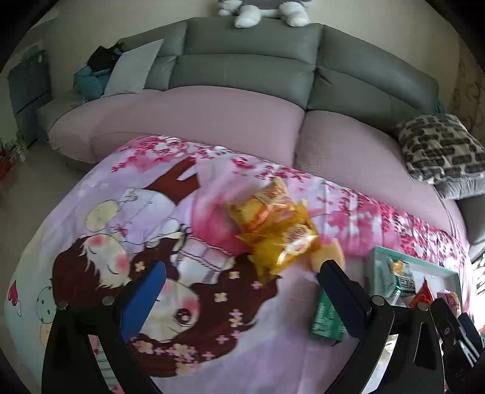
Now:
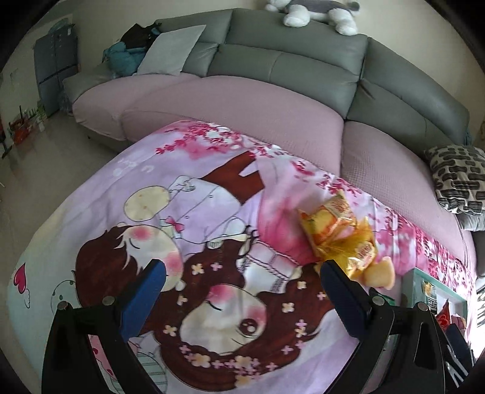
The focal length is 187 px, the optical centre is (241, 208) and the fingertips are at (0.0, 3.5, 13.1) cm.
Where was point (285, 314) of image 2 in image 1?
[218, 304]
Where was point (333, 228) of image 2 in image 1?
[264, 215]
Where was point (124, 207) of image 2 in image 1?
[85, 221]
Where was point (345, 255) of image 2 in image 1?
[270, 241]
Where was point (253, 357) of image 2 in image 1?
[190, 345]
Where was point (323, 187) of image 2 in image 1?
[263, 177]
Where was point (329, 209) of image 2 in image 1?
[259, 197]
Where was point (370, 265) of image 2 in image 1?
[311, 249]
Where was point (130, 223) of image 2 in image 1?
[89, 234]
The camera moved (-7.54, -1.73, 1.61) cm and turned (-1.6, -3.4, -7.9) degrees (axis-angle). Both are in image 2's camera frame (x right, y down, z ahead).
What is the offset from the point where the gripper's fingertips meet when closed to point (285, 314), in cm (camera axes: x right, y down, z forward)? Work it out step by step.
Same point in image 1: (218, 304)
Lens distortion: too large to triangulate
Estimated depth ≈ 17.3 cm
Right of the camera ≈ 4.7 cm
Down from the camera ≈ 11.4 cm
Offset = (right, down, depth) - fingertips = (4.7, 11.4, 17.3) - (0.0, 3.5, 13.1) = (4.7, 7.9, 4.2) cm
Between the fingers? no
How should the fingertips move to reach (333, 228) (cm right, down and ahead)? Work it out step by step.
Same point in image 1: (264, 215)
Lens distortion: too large to triangulate
Estimated depth ≈ 21.4 cm
Right of the camera ≈ 11.6 cm
Down from the camera ≈ 2.4 cm
Offset = (right, down, depth) - fingertips = (11.6, 2.4, 21.4) - (0.0, 3.5, 13.1) = (11.6, -1.1, 8.3) cm
Between the fingers? no
